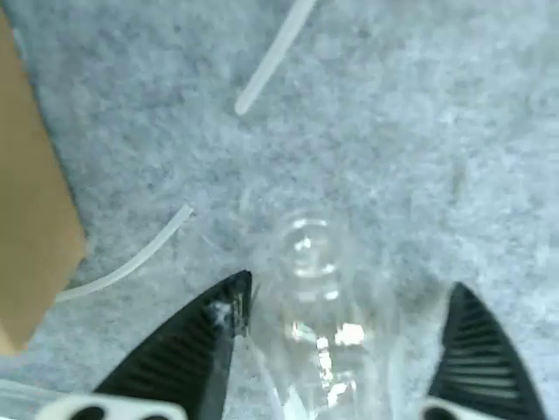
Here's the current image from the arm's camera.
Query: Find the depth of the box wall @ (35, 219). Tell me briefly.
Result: Depth: 3.8 inches.
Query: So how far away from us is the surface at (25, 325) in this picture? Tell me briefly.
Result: It's about 3.6 inches away.
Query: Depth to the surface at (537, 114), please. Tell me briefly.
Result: About 3.6 inches from the camera.
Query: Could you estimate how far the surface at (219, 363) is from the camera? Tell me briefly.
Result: Somewhere near 3.8 inches.
